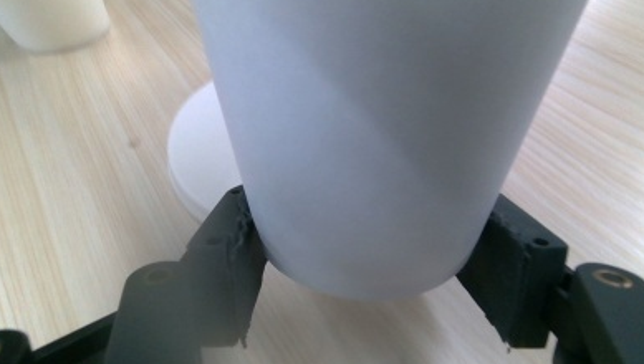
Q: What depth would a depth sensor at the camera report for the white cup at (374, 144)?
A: 4.9 cm.
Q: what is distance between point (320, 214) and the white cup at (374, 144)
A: 1.7 cm.
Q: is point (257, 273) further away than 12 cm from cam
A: No.
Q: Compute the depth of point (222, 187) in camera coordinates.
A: 14.4 cm.
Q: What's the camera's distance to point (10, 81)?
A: 19.6 cm.
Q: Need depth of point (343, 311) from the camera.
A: 12.3 cm.
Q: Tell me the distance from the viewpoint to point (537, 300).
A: 7.0 cm.
